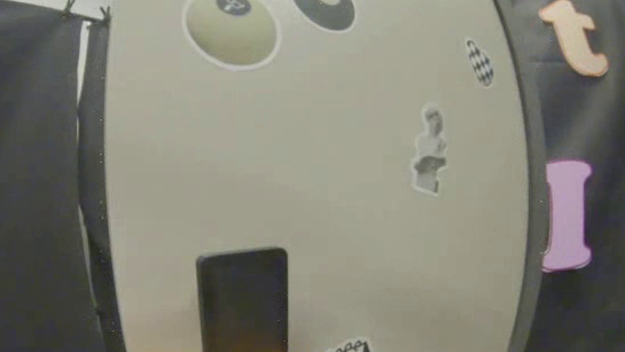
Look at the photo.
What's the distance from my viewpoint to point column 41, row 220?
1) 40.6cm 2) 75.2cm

2)

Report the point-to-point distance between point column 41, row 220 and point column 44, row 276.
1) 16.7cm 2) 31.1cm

1)

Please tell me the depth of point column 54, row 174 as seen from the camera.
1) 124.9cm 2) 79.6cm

2)

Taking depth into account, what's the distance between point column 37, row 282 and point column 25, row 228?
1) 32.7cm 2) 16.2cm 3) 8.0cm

2)

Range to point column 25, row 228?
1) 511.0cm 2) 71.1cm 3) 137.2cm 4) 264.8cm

2)

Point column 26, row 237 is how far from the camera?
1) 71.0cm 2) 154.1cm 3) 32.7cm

1)

